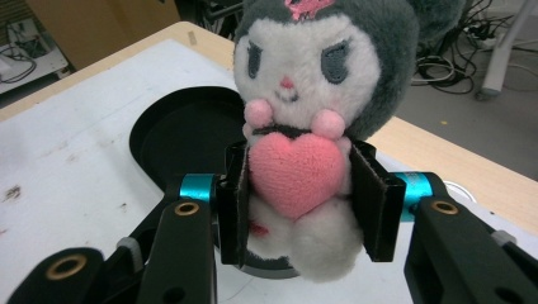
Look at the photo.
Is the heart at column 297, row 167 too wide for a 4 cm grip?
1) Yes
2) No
2) No
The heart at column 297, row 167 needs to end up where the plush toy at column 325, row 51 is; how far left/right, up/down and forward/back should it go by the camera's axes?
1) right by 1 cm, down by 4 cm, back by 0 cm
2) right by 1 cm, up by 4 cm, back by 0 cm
2) right by 1 cm, up by 4 cm, back by 0 cm
